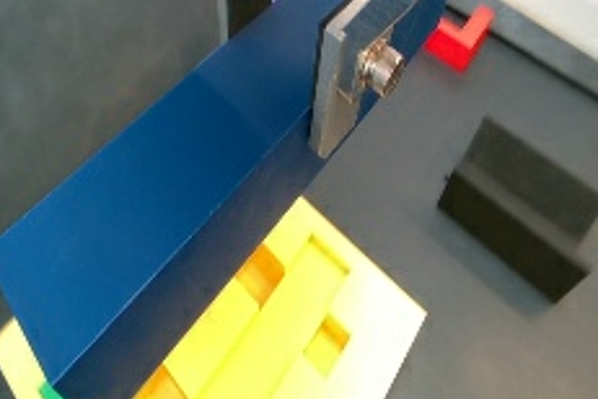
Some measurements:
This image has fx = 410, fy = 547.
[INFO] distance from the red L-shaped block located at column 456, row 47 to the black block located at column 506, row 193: 0.151 m
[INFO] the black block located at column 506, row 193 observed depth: 0.411 m
